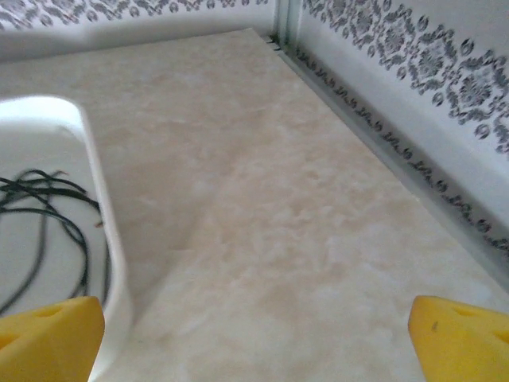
Relative to the jaws, the side-to-side position of the white tray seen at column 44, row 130 is 18.3 centimetres left.
The forward offset of the white tray from the gripper's fingertips along the gripper's pointing direction is 19.9 centimetres.
